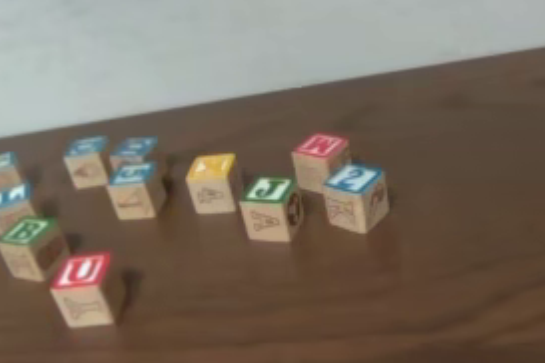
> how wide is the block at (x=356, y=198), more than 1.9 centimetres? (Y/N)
Y
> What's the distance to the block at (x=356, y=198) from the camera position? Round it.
39 centimetres
